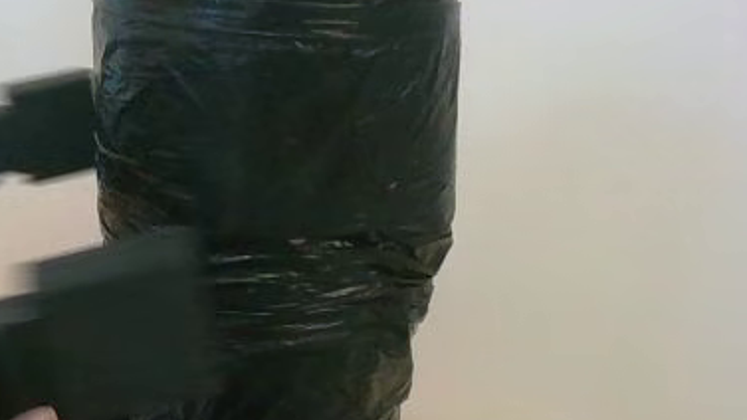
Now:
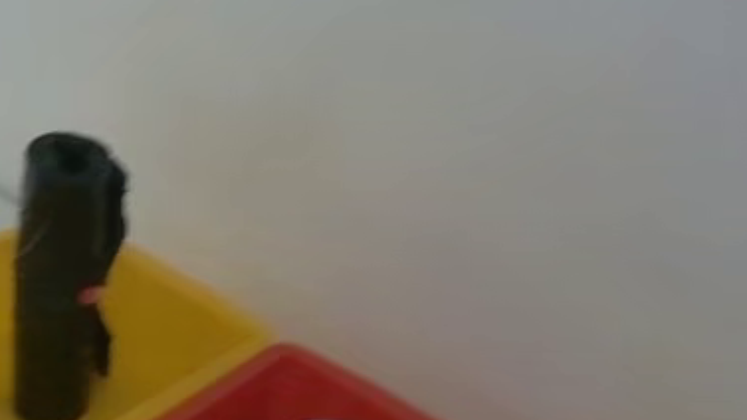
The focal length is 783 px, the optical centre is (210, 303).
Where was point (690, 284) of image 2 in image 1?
hidden
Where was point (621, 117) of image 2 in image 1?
hidden
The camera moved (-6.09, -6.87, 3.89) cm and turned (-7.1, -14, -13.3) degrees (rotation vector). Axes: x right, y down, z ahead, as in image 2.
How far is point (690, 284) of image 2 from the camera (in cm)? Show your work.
In image 1: hidden, so can't triangulate
Estimated depth ≈ 34.2 cm
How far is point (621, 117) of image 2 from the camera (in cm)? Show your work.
In image 1: hidden, so can't triangulate
Estimated depth ≈ 33.3 cm
